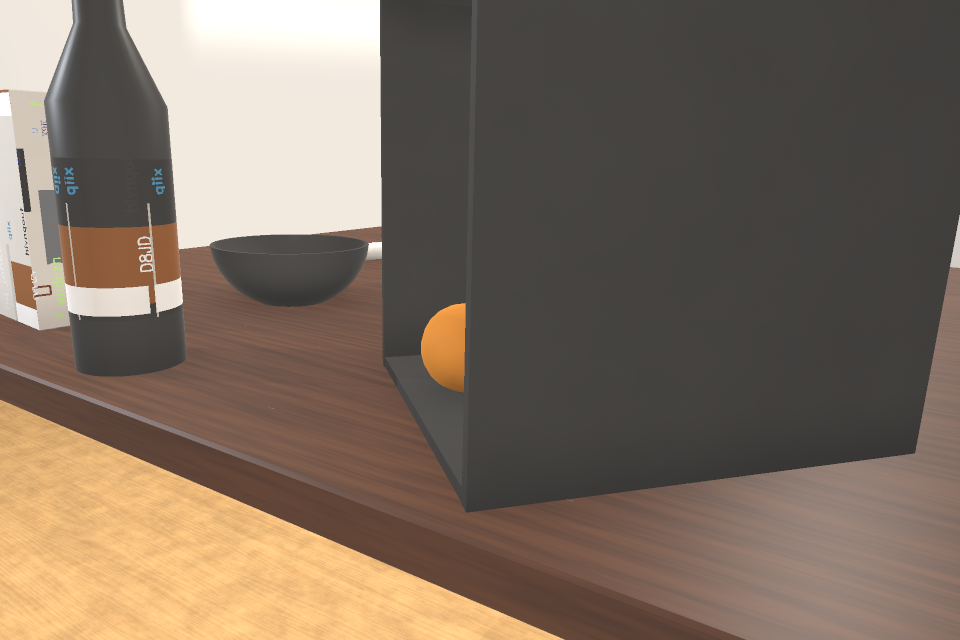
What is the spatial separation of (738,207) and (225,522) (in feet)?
5.537

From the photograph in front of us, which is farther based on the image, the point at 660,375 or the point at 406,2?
the point at 406,2

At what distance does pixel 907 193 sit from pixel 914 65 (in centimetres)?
6.1

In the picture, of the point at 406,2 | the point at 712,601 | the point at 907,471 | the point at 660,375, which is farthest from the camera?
the point at 406,2

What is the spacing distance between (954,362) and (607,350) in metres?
0.425

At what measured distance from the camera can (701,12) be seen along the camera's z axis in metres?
0.293

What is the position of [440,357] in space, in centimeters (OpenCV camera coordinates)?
(-2.4, 2.3, 42.8)

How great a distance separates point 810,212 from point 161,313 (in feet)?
1.391

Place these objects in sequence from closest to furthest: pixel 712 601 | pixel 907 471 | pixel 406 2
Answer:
pixel 712 601 → pixel 907 471 → pixel 406 2

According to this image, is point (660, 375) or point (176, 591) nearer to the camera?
point (660, 375)

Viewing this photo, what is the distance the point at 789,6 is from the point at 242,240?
0.622 m

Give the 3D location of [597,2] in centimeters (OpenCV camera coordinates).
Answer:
(4.7, -12.8, 27.9)

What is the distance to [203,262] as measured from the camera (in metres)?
0.972

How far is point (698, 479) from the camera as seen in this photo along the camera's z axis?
0.352 meters

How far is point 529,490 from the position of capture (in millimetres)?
324

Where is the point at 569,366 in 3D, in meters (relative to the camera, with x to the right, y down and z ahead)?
(0.041, 0.021, 0.314)

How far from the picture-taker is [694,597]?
0.852 ft

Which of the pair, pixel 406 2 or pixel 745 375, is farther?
pixel 406 2

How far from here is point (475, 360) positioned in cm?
30.0

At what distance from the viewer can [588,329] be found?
12.32 inches

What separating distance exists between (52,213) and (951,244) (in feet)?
2.158

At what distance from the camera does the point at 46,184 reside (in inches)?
23.03

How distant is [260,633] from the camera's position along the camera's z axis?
1.334 m
